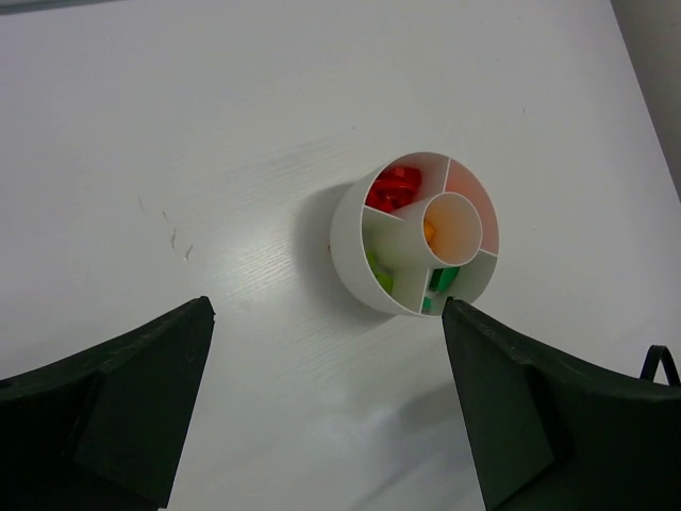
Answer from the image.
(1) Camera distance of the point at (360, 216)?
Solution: 34.2 cm
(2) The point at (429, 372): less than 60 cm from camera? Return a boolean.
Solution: True
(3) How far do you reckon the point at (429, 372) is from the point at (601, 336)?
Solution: 29.5 cm
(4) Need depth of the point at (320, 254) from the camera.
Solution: 42.2 cm
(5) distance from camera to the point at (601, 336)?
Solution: 58.3 cm
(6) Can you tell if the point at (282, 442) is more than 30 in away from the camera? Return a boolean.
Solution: False
